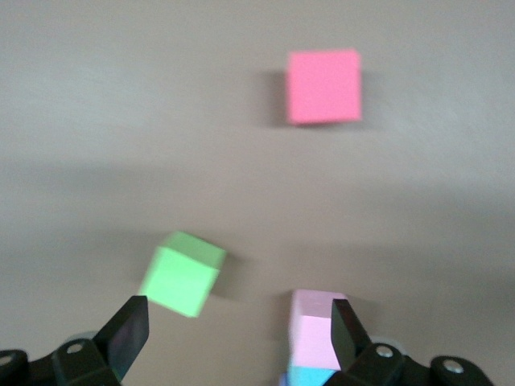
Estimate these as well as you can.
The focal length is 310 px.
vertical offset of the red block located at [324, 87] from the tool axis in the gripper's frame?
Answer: In gripper coordinates, the vertical correction needed to align with the red block located at [324, 87] is 15.1 centimetres up.
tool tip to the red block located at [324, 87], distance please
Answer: Around 21.3 centimetres to the red block located at [324, 87].
